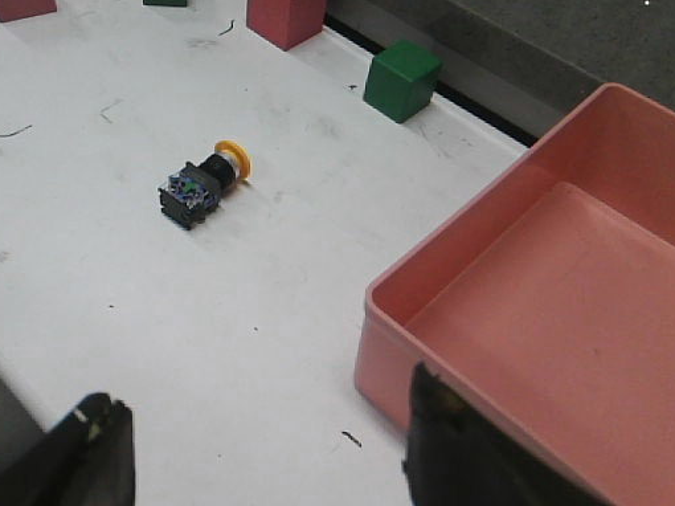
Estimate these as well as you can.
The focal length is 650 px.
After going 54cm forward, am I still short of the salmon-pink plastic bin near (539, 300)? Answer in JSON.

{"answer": false}

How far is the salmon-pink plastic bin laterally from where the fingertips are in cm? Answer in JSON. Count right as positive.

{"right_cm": 21.3}

